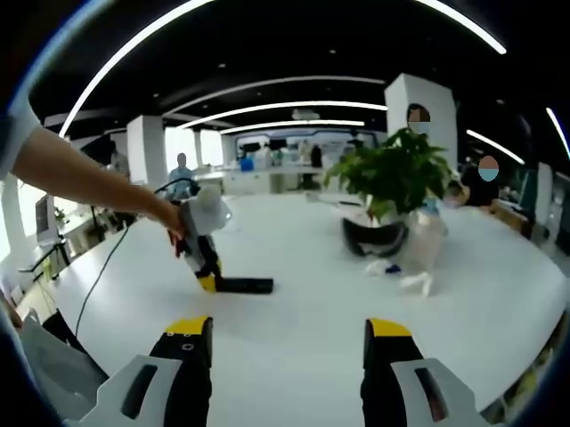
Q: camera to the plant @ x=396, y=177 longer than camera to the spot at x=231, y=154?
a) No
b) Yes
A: a
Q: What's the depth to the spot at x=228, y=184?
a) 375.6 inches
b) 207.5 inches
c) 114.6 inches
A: c
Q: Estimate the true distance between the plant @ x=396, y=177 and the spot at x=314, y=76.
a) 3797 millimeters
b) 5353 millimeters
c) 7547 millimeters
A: a
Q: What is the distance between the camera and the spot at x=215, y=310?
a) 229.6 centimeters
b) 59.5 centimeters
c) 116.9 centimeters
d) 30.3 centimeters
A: d
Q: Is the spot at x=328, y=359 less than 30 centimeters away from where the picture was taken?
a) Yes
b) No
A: a
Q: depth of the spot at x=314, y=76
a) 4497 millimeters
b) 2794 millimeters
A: b
